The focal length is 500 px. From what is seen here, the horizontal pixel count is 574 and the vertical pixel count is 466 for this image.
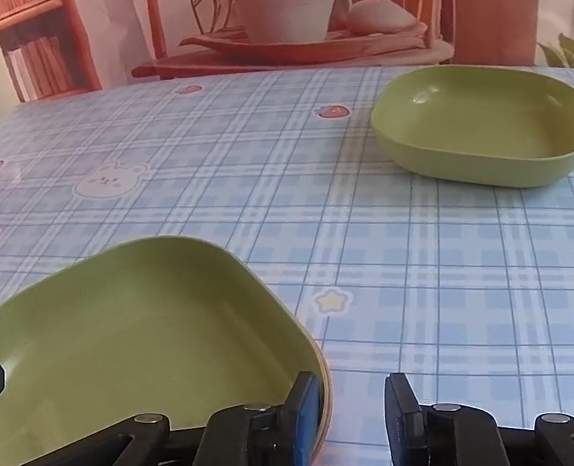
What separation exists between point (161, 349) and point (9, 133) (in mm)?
483

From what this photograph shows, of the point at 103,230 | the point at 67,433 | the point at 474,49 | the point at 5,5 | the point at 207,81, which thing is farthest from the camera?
the point at 5,5

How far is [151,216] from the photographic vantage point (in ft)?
1.090

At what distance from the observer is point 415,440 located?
0.296ft

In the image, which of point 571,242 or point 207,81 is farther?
point 207,81

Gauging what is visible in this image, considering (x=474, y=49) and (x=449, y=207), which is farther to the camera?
(x=474, y=49)

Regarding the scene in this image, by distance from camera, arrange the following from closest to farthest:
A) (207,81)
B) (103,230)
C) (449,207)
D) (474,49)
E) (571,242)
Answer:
(571,242), (449,207), (103,230), (207,81), (474,49)

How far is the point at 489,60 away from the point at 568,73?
0.194 meters

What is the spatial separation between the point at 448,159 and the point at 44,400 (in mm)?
245

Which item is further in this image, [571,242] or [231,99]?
[231,99]

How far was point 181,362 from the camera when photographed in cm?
19.4

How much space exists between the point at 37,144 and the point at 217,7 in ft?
1.037

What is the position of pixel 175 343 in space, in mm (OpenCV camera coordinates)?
(-47, 45, 201)

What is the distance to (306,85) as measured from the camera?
46.8cm

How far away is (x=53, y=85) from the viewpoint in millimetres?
774

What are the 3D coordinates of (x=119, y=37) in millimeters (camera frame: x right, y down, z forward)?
(-265, -301, 702)

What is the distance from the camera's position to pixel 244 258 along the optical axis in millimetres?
282

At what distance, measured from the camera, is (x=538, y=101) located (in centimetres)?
34.0

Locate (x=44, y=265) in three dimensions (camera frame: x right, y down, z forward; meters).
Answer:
(-0.166, 0.019, 0.312)

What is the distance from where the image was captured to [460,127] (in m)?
0.346

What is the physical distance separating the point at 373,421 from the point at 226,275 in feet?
0.275

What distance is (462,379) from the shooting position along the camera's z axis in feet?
0.640

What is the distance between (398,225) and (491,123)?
0.443 ft
